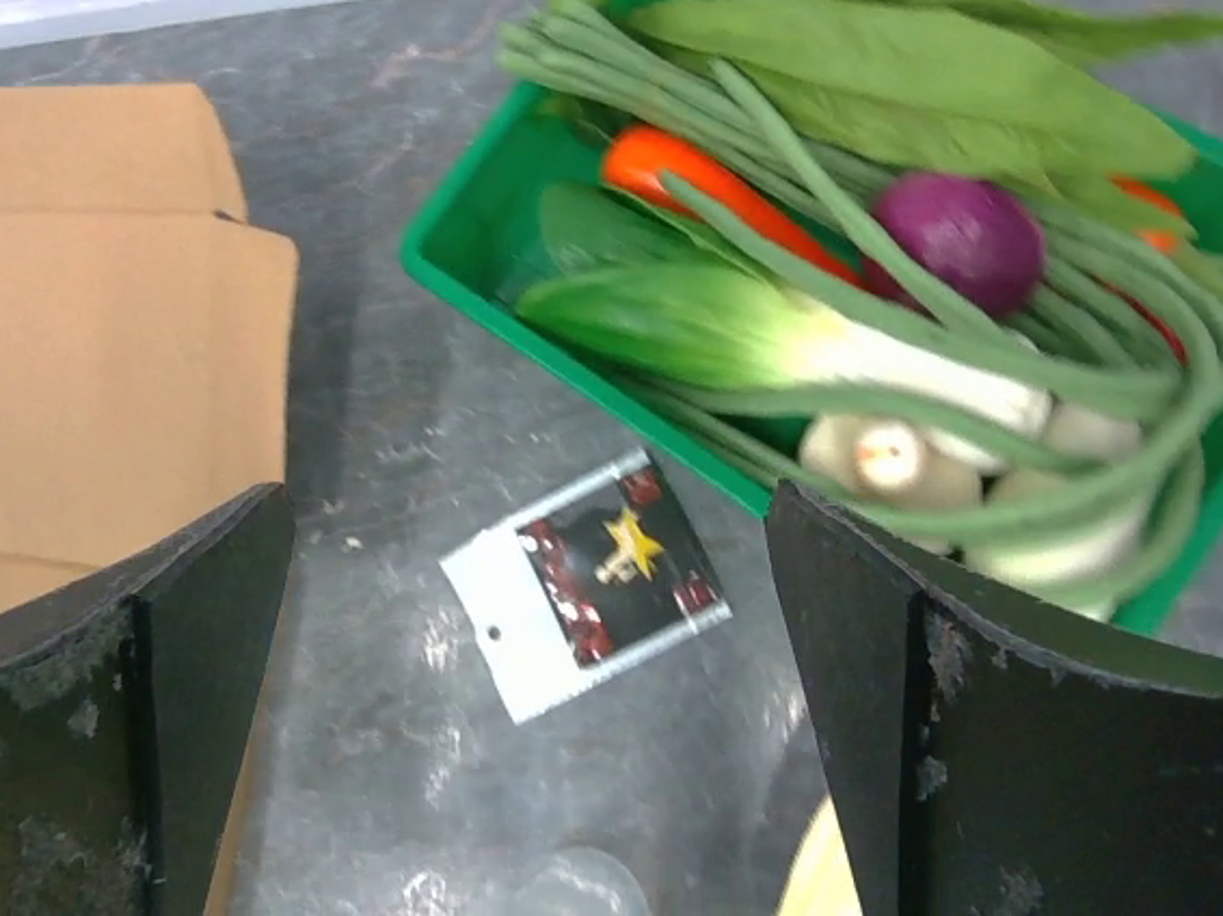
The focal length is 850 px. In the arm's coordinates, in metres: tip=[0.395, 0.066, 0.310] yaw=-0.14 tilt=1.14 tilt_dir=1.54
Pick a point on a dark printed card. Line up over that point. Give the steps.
Dark printed card: at (616, 558)
Going straight down, the gripper lands at: (666, 573)
Gap right in the image ≈ -0.024 m
Gap up in the image ≈ 0.008 m
Image right, in the arm's axes = (cos(yaw), sin(yaw)) = (cos(-0.14), sin(-0.14)) = (0.990, -0.140)
Image up, in the arm's axes = (-sin(yaw), cos(yaw)) = (0.140, 0.990)
Move = gap right · image right + gap up · image up = -0.024 · (0.990, -0.140) + 0.008 · (0.140, 0.990) = (-0.023, 0.011) m
New position = tip + move = (0.395, 0.066) + (-0.023, 0.011) = (0.372, 0.077) m
Distance to move = √((-0.023)² + 0.011²) = 0.025 m
Lined up already (within 0.02 m)? 0.025 ≥ 0.02, so no
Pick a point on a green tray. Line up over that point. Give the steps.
Green tray: at (472, 247)
Going straight down, the gripper lands at: (666, 573)
Gap right in the image ≈ -0.097 m
Gap up in the image ≈ 0.178 m
Image right, in the arm's axes = (cos(yaw), sin(yaw)) = (cos(-0.14), sin(-0.14)) = (0.990, -0.140)
Image up, in the arm's axes = (-sin(yaw), cos(yaw)) = (0.140, 0.990)
Move = gap right · image right + gap up · image up = -0.097 · (0.990, -0.140) + 0.178 · (0.140, 0.990) = (-0.071, 0.190) m
New position = tip + move = (0.395, 0.066) + (-0.071, 0.190) = (0.324, 0.256) m
Distance to move = √((-0.071)² + 0.190²) = 0.203 m
Lined up already (within 0.02 m)? 0.203 ≥ 0.02, so no
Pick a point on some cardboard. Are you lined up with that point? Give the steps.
Cardboard: at (70, 320)
Going straight down, the gripper lands at: (666, 573)
Gap right in the image ≈ -0.291 m
Gap up in the image ≈ 0.128 m
Image right, in the arm's axes = (cos(yaw), sin(yaw)) = (cos(-0.14), sin(-0.14)) = (0.990, -0.140)
Image up, in the arm's axes = (-sin(yaw), cos(yaw)) = (0.140, 0.990)
Move = gap right · image right + gap up · image up = -0.291 · (0.990, -0.140) + 0.128 · (0.140, 0.990) = (-0.270, 0.167) m
New position = tip + move = (0.395, 0.066) + (-0.270, 0.167) = (0.125, 0.233) m
Distance to move = √((-0.270)² + 0.167²) = 0.317 m
Lined up (within 0.02 m)? 0.317 ≥ 0.02, so no
